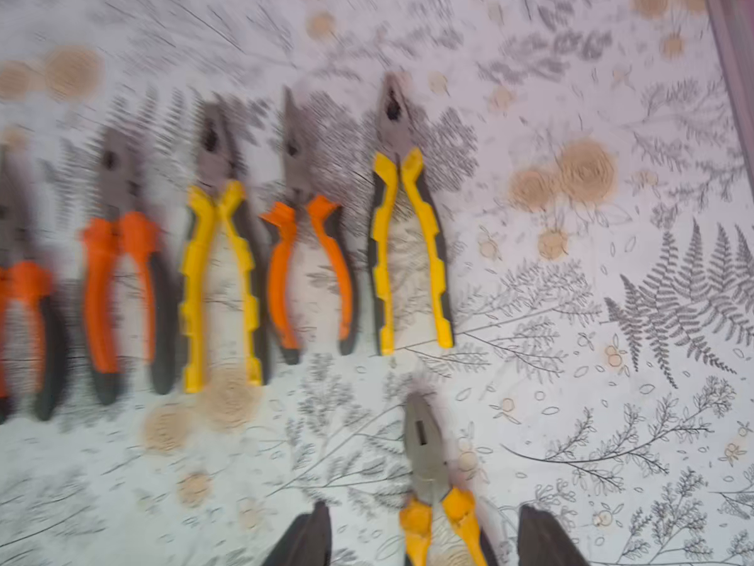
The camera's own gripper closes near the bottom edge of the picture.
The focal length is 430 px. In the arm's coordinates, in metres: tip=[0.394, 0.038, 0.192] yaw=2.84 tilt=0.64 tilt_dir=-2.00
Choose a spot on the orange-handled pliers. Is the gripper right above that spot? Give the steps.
Orange-handled pliers: pixel (324, 211)
Where the gripper would land: (394, 436)
Offset right in the picture ≈ -0.045 m
Offset up in the picture ≈ 0.127 m
Picture right, in the arm's axes = (cos(yaw), sin(yaw)) = (cos(2.84), sin(2.84)) = (-0.955, 0.297)
Picture up, in the arm's axes = (-sin(yaw), cos(yaw)) = (-0.297, -0.955)
Move = offset right × picture right + offset up × picture up = -0.045 × (-0.955, 0.297) + 0.127 × (-0.297, -0.955) = (0.005, -0.135) m
New position = tip + move = (0.394, 0.038) + (0.005, -0.135) = (0.399, -0.097) m
Length of the move = √(0.005² + (-0.135)²) = 0.135 m
Lined up (within 0.02 m)? 0.135 ≥ 0.02, so no
